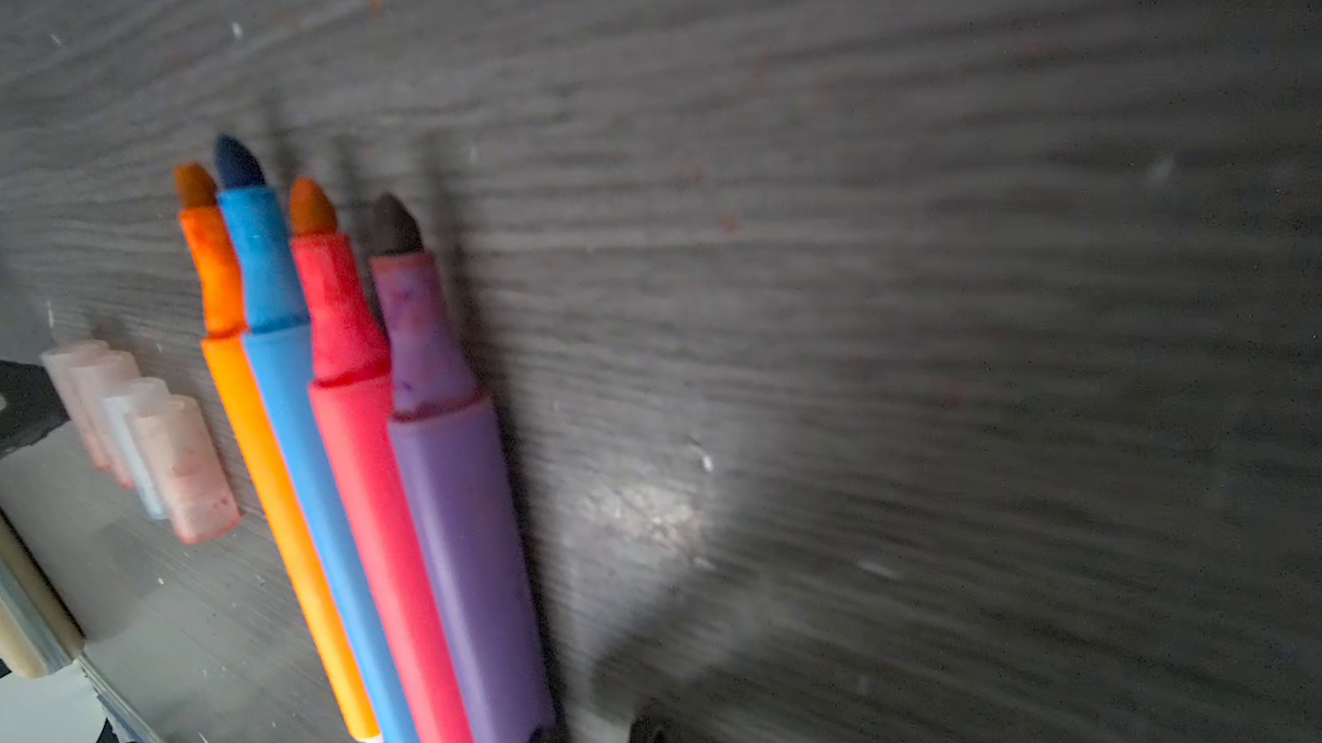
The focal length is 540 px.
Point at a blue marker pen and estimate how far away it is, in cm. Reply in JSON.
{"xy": [279, 350], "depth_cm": 8.6}
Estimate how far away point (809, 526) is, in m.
0.06
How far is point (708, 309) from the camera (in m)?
0.06
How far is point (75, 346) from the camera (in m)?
0.16
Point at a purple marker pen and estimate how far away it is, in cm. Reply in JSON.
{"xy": [446, 437], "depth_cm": 7.4}
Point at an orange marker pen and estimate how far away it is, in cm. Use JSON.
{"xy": [204, 229], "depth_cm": 8.9}
